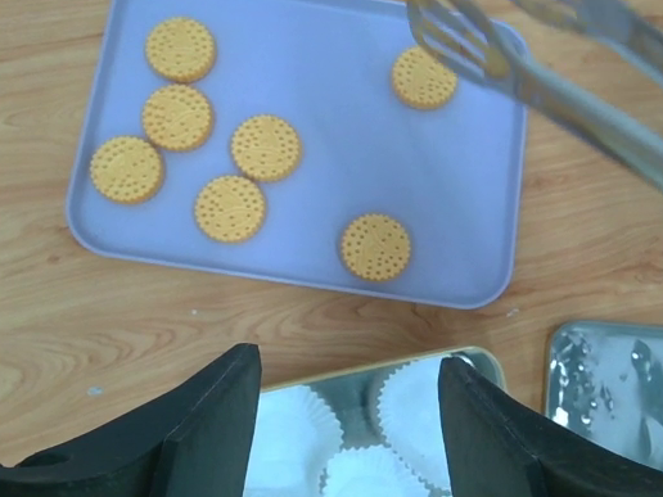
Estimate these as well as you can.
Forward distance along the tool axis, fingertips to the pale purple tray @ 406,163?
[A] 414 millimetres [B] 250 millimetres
[B] 250 millimetres
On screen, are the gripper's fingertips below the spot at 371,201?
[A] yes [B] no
[A] yes
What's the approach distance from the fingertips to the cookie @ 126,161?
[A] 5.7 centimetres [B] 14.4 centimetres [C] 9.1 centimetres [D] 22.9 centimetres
[D] 22.9 centimetres
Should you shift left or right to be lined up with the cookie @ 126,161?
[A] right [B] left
[B] left
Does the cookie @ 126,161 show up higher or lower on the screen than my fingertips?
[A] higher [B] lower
[A] higher
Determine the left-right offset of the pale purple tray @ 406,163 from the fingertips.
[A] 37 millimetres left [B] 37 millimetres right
[B] 37 millimetres right
